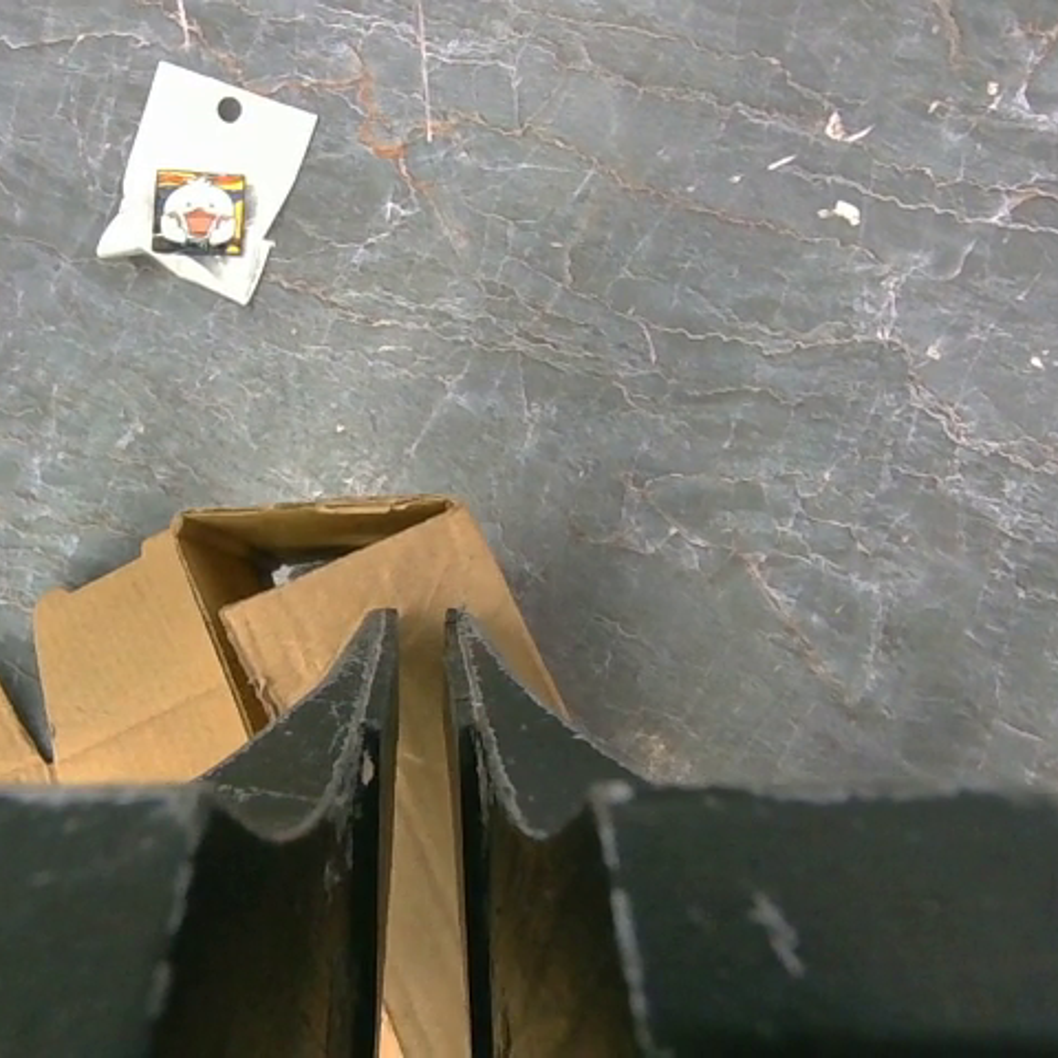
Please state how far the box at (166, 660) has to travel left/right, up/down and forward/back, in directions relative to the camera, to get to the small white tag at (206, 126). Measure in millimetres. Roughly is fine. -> Right 9mm, up 164mm and forward 10mm
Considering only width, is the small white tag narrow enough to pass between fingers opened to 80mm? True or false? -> True
